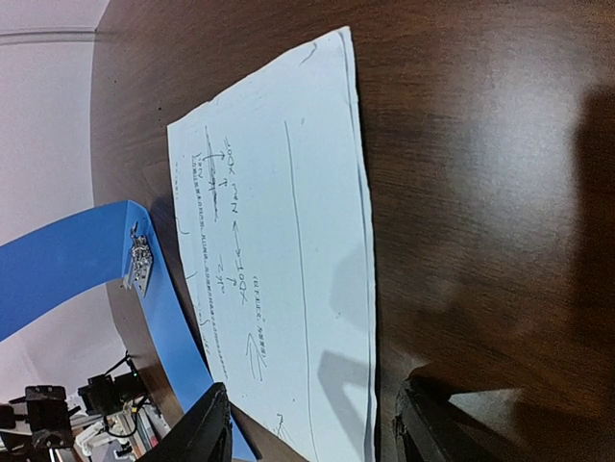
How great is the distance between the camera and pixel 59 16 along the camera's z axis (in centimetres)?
41.6

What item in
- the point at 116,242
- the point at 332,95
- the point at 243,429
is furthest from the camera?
the point at 116,242

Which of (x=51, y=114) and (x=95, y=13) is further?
(x=51, y=114)

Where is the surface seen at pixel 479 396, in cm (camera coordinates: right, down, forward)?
(4.8, 4.7, 7.6)

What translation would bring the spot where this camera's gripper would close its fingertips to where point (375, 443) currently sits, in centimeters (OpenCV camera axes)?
(2.5, 3.1, 1.6)

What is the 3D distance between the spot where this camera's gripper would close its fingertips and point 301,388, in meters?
0.048

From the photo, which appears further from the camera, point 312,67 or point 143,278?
point 143,278

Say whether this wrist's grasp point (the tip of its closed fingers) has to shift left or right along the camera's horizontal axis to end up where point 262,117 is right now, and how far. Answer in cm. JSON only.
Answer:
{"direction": "left", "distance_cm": 2.0}

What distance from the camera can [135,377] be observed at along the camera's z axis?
0.603 m

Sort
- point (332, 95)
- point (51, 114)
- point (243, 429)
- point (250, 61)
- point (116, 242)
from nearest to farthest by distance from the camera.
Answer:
point (332, 95) < point (250, 61) < point (243, 429) < point (116, 242) < point (51, 114)

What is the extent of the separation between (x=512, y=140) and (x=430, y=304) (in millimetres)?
49

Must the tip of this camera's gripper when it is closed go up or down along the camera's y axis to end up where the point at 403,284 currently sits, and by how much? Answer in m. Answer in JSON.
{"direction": "up", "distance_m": 0.037}

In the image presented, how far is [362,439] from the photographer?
4.43 inches

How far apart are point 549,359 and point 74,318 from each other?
3.057ft

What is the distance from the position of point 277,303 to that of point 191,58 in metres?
0.148

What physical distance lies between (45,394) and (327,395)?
0.475 m

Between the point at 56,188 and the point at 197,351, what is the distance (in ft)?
2.047

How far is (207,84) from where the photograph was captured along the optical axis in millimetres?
158

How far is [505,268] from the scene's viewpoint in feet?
0.226

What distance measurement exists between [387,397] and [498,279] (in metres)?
0.058

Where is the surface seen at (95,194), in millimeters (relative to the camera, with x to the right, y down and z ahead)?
(-441, -72, 576)

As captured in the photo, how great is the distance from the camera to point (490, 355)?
0.073 m

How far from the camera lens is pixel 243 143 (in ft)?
0.454

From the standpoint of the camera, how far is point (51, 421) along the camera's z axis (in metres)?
0.312

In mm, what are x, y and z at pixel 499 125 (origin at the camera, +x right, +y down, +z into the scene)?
(44, -24, 65)

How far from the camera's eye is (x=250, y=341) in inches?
6.42

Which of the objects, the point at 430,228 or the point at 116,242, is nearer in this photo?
the point at 430,228
